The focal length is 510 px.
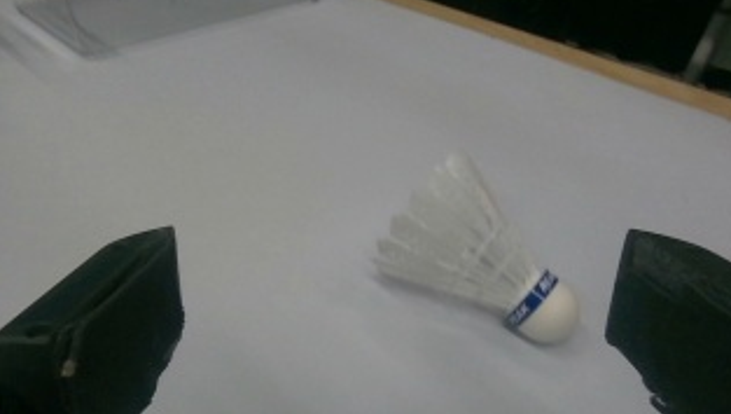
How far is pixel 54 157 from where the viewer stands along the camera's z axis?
0.283m

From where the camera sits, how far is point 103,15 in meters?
0.398

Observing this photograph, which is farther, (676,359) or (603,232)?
(603,232)

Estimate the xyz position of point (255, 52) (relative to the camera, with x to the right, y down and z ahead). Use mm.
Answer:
(-90, -125, 414)

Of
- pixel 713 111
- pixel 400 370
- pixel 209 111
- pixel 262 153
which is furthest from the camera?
pixel 713 111

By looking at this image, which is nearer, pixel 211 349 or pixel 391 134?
pixel 211 349

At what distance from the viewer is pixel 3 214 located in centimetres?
24.3

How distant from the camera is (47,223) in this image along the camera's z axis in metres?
0.241

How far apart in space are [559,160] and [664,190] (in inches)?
2.36

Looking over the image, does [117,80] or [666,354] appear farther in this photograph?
[117,80]

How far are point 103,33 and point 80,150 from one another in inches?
6.26

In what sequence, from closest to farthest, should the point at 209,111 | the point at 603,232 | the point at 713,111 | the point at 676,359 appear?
the point at 676,359, the point at 603,232, the point at 209,111, the point at 713,111

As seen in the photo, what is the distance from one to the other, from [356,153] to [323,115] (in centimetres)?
4.9

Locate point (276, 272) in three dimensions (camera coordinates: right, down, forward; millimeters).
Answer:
(-40, 30, 228)

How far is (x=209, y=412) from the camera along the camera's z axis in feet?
0.566

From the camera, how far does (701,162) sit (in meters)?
0.328

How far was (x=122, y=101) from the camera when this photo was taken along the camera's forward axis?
34.0 centimetres

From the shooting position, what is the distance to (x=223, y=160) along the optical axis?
29.4 centimetres

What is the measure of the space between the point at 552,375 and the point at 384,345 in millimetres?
66

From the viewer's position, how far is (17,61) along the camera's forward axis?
0.376m

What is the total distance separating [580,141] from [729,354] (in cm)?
29.2

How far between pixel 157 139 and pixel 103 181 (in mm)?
48

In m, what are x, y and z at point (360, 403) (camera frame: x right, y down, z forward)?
(-0.002, 0.071, 0.181)
